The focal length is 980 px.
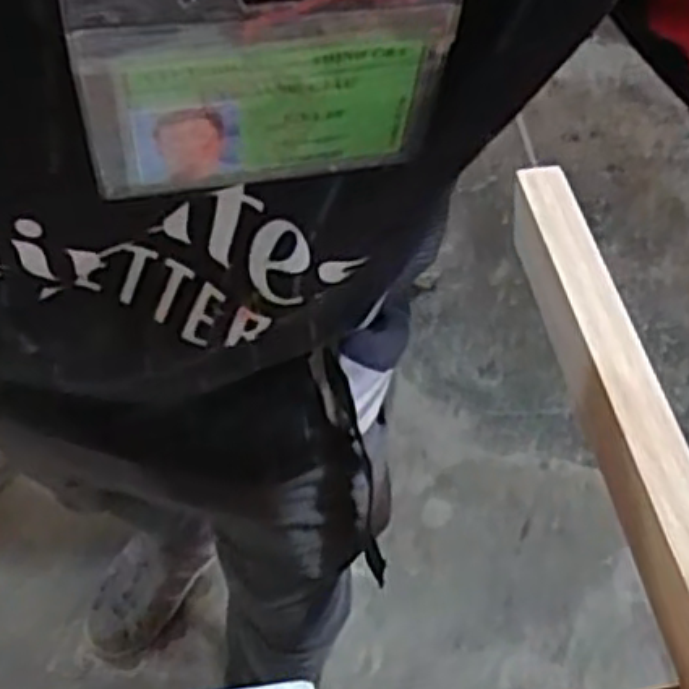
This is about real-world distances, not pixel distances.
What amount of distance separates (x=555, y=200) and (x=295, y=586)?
1.208 ft

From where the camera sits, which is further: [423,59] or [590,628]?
[590,628]

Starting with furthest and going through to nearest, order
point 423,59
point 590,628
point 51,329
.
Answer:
point 590,628 > point 51,329 > point 423,59

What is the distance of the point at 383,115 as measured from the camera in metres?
0.297

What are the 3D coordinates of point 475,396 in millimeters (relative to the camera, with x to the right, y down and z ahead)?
(211, 83, 1564)

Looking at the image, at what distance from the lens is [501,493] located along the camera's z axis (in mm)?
1466

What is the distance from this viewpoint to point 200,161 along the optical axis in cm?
29.6

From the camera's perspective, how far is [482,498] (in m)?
1.459

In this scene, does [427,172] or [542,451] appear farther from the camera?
[542,451]

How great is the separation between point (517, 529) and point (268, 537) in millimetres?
792

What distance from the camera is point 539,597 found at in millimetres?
1382

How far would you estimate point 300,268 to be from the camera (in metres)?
0.372

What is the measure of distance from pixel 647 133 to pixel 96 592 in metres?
1.332

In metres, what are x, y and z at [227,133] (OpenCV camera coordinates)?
(-0.034, -0.061, 0.289)

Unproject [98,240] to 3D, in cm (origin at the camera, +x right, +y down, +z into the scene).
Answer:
(-9.1, -3.8, 36.7)

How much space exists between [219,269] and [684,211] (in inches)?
62.93

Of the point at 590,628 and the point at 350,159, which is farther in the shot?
the point at 590,628

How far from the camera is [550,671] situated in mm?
1322

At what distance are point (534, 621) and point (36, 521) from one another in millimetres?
728

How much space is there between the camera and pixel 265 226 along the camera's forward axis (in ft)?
1.246

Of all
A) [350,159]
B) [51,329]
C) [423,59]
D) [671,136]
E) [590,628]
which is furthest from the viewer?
[671,136]

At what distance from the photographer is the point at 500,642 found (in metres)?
1.342

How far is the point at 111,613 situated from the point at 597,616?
2.222 ft
